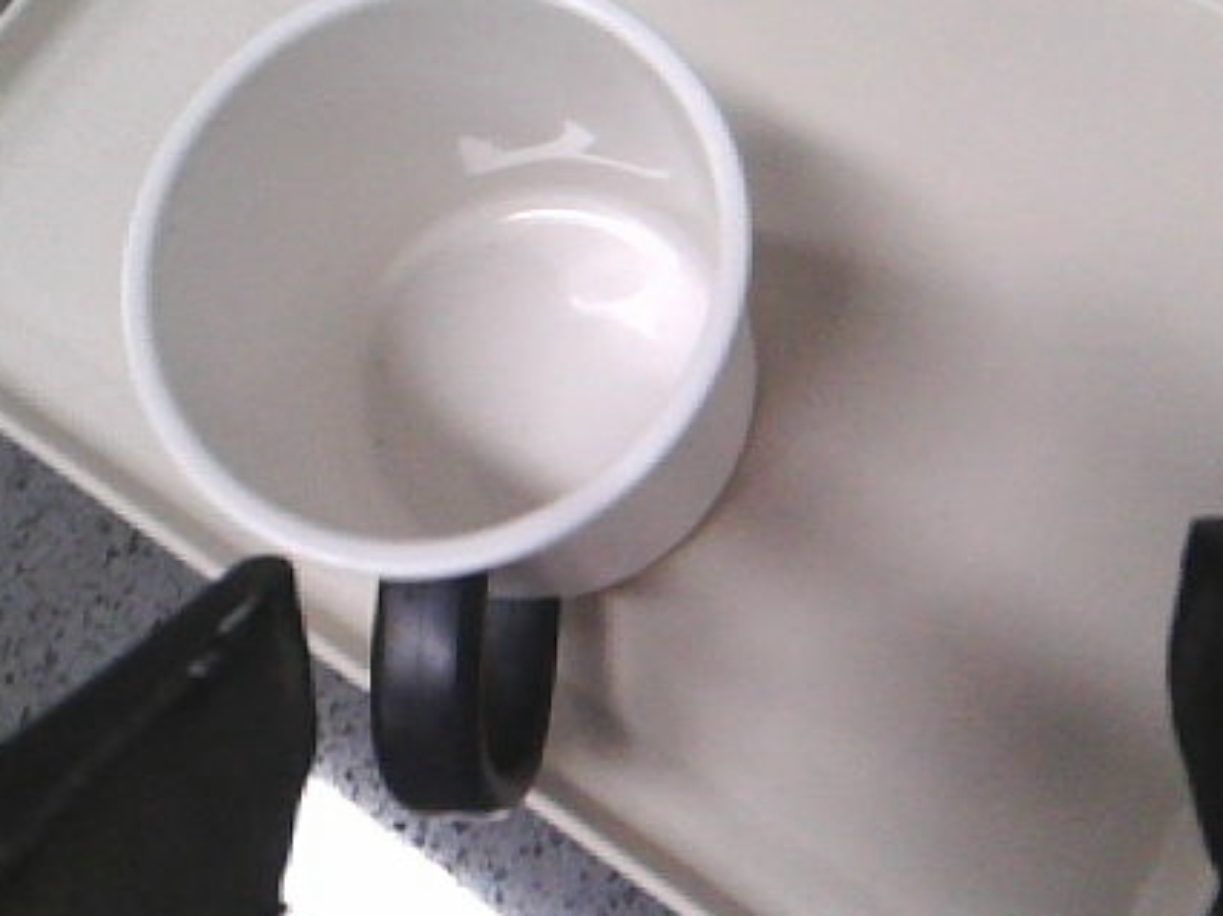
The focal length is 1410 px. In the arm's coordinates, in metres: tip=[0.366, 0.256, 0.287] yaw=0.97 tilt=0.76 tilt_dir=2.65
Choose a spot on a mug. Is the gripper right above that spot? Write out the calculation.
Mug: pixel (440, 236)
Going straight down, the gripper lands at: (851, 761)
Error right in the picture ≈ -0.081 m
Error up in the picture ≈ 0.106 m
Picture right, in the arm's axes = (cos(yaw), sin(yaw)) = (cos(0.97), sin(0.97)) = (0.565, 0.825)
Picture up, in the arm's axes = (-sin(yaw), cos(yaw)) = (-0.825, 0.565)
Move = error right × picture right + error up × picture up = -0.081 × (0.565, 0.825) + 0.106 × (-0.825, 0.565) = (-0.133, -0.007) m
Goal = tip + move = (0.366, 0.256) + (-0.133, -0.007) = (0.233, 0.249) m
Length of the move = √((-0.133)² + (-0.007)²) = 0.133 m
Lined up (within 0.02 m)? 0.133 ≥ 0.02, so no
